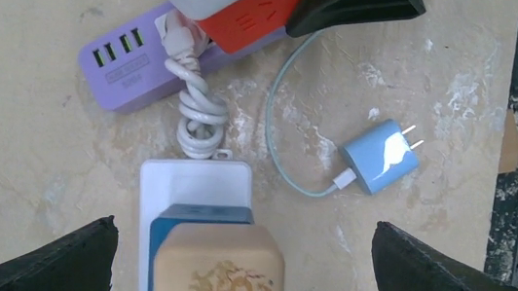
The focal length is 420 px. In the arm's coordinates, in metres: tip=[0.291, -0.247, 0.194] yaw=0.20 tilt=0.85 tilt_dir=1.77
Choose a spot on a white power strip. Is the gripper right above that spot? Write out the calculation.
White power strip: at (179, 182)
Where the gripper would land: (253, 198)
Offset right in the picture ≈ -0.052 m
Offset up in the picture ≈ 0.012 m
Picture right, in the arm's axes = (cos(yaw), sin(yaw)) = (cos(0.20), sin(0.20)) = (0.980, 0.199)
Picture up, in the arm's axes = (-sin(yaw), cos(yaw)) = (-0.199, 0.980)
Move = offset right × picture right + offset up × picture up = -0.052 × (0.980, 0.199) + 0.012 × (-0.199, 0.980) = (-0.053, 0.001) m
Goal = tip + move = (0.291, -0.247) + (-0.053, 0.001) = (0.238, -0.246) m
Length of the move = √((-0.053)² + 0.001²) = 0.053 m
Lined up (within 0.02 m)? 0.053 ≥ 0.02, so no
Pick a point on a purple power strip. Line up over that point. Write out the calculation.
Purple power strip: at (130, 80)
Where the gripper would land: (253, 198)
Offset right in the picture ≈ -0.084 m
Offset up in the picture ≈ 0.081 m
Picture right, in the arm's axes = (cos(yaw), sin(yaw)) = (cos(0.20), sin(0.20)) = (0.980, 0.199)
Picture up, in the arm's axes = (-sin(yaw), cos(yaw)) = (-0.199, 0.980)
Move = offset right × picture right + offset up × picture up = -0.084 × (0.980, 0.199) + 0.081 × (-0.199, 0.980) = (-0.098, 0.063) m
Goal = tip + move = (0.291, -0.247) + (-0.098, 0.063) = (0.193, -0.184) m
Length of the move = √((-0.098)² + 0.063²) = 0.117 m
Lined up already (within 0.02 m)? 0.117 ≥ 0.02, so no
